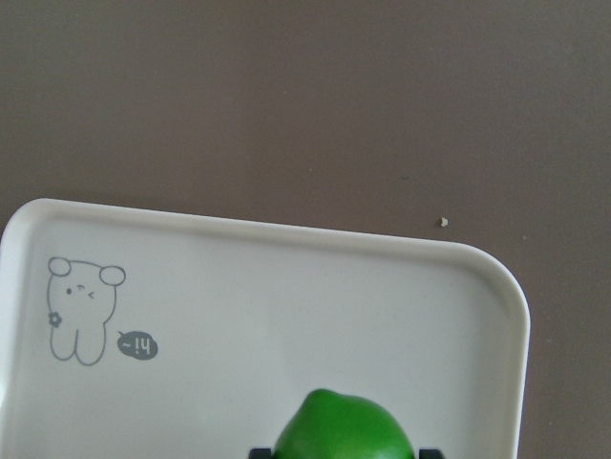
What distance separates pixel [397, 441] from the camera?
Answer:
roughly 163 millimeters
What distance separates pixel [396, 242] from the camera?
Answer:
roughly 215 millimeters
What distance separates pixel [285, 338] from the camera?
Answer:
roughly 233 millimeters
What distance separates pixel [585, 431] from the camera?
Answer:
roughly 192 millimeters
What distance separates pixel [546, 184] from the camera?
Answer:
roughly 203 millimeters
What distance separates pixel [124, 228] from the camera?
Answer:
roughly 268 millimeters
